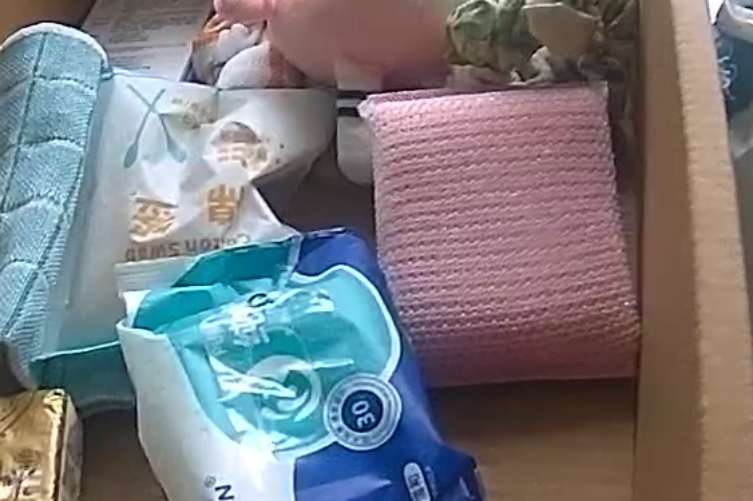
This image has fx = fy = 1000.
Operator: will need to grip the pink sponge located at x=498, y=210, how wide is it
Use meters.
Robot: approximately 0.079 meters
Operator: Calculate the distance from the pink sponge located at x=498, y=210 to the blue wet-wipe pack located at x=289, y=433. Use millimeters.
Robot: approximately 105 millimeters
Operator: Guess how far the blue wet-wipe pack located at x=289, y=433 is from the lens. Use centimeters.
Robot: approximately 26.2 centimeters
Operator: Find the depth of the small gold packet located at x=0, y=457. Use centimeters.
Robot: approximately 29.7 centimeters
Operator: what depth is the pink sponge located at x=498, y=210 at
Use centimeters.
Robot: approximately 31.6 centimeters
